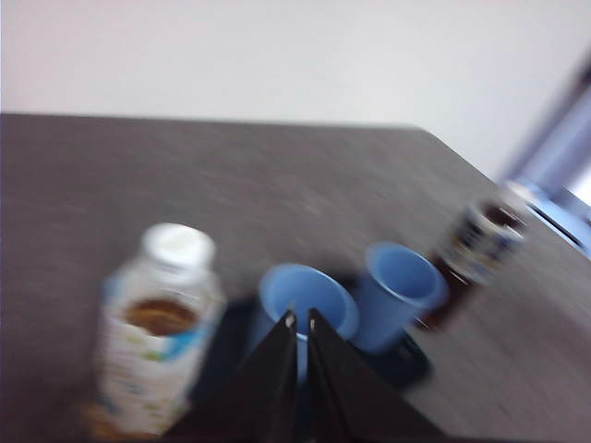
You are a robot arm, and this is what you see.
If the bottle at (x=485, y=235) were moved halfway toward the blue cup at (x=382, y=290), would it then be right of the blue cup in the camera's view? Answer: Yes
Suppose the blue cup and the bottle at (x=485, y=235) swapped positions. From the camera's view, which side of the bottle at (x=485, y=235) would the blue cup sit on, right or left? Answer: Right
